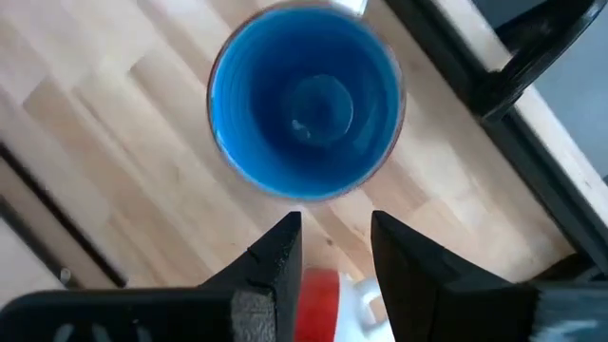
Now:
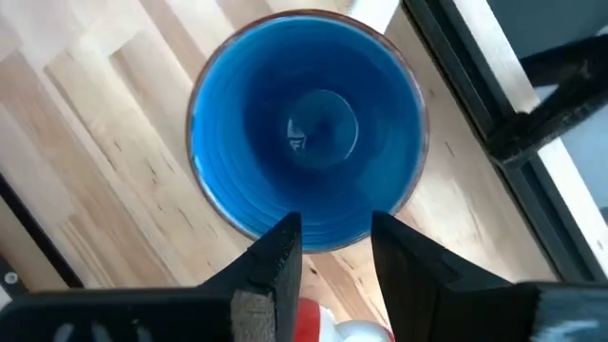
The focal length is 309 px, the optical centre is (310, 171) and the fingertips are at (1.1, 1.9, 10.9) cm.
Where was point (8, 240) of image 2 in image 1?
[57, 245]
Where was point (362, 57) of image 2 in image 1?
[347, 39]
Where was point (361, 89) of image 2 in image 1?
[347, 68]
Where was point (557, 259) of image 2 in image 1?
[548, 201]
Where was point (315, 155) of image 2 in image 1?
[318, 133]
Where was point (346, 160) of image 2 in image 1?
[345, 134]
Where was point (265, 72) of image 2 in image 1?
[265, 64]
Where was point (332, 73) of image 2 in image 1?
[320, 57]
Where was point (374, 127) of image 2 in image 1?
[365, 102]
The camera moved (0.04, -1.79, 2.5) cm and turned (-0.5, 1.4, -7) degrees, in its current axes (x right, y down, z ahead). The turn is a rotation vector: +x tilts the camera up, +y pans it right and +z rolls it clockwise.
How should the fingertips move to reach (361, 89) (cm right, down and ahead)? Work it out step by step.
In image 1: (347, 68)
Lens distortion: small
Corrected for the turn = (347, 68) rotated by (0.5, -1.4, 7) degrees = (352, 70)
Disparity in y = 70 - 89 = -19 px
Pixels from centre = 70 - 171 = -101 px
Depth = (focal length * move down - pixels from centre * move ahead) / disparity = (309 * (-1.79) - (-101) * 2.5) / (-19) = (-553.11 - (-252.5)) / (-19) = -300.61 / (-19) = 15.8 cm
Right of the camera = (x - centre x) * depth / focal length = (361 - 310) * 15.8 / 309 = 2.6 cm
Down from the camera = (y - centre y) * depth / focal length = (89 - 171) * 15.8 / 309 = -4.2 cm
Offset = (right, down, depth) - fingertips = (2.6, -4.2, 15.8) - (1.1, 1.9, 10.9) = (1.5, -6.1, 4.9) cm
Between the fingers? no
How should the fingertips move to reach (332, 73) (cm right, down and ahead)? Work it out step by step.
In image 1: (320, 57)
Lens distortion: small
Corrected for the turn = (320, 57) rotated by (0.5, -1.4, 7) degrees = (326, 56)
Disparity in y = 56 - 73 = -17 px
Pixels from centre = 56 - 171 = -115 px
Depth = (focal length * move down - pixels from centre * move ahead) / disparity = (309 * (-1.79) - (-115) * 2.5) / (-17) = (-553.11 - (-287.5)) / (-17) = -265.61 / (-17) = 15.6 cm
Right of the camera = (x - centre x) * depth / focal length = (332 - 310) * 15.6 / 309 = 1.1 cm
Down from the camera = (y - centre y) * depth / focal length = (73 - 171) * 15.6 / 309 = -4.9 cm
Offset = (right, down, depth) - fingertips = (1.1, -4.9, 15.6) - (1.1, 1.9, 10.9) = (0.0, -6.8, 4.7) cm
Between the fingers? no
